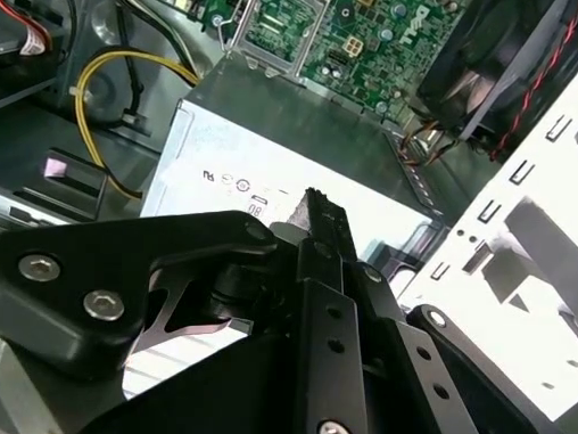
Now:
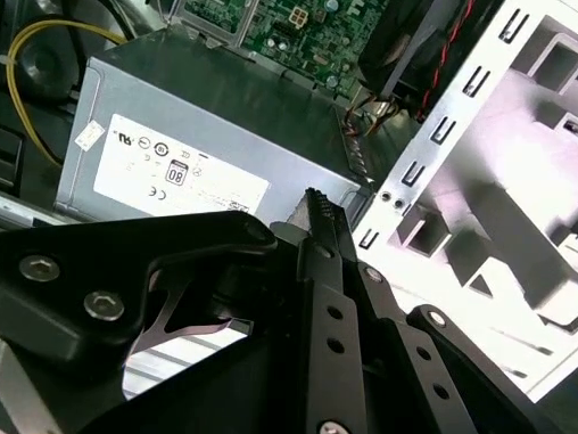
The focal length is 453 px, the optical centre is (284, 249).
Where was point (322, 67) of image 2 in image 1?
[372, 93]
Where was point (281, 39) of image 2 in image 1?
[334, 66]
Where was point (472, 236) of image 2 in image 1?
[510, 254]
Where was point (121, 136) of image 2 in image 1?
[205, 173]
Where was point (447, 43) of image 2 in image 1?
[530, 91]
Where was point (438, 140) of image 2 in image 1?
[516, 181]
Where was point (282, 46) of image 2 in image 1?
[336, 73]
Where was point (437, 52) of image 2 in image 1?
[516, 98]
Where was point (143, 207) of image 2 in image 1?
hidden
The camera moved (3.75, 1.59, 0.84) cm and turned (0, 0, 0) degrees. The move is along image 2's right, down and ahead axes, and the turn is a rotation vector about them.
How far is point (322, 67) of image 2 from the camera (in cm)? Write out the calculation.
In image 1: (372, 93)
Lens distortion: small
With the camera's turn undone = (372, 93) rotated by (0, 0, 0) degrees = (372, 93)
Parallax in x = 372 - 322 = 50 px
Pixels from centre = 372 - 284 = 88 px
Depth = (focal length * move right - pixels from centre * move ahead) / parallax = (453 * 3.75 - 88 * 0.84) / 50 = (1698.75 - 73.92) / 50 = 1624.83 / 50 = 32.5 cm
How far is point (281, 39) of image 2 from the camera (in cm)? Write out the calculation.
In image 1: (334, 66)
Lens distortion: small
With the camera's turn undone = (334, 66) rotated by (0, 0, 0) degrees = (334, 66)
Parallax in x = 334 - 281 = 53 px
Pixels from centre = 334 - 284 = 50 px
Depth = (focal length * move right - pixels from centre * move ahead) / parallax = (453 * 3.75 - 50 * 0.84) / 53 = (1698.75 - 42) / 53 = 1656.75 / 53 = 31.3 cm
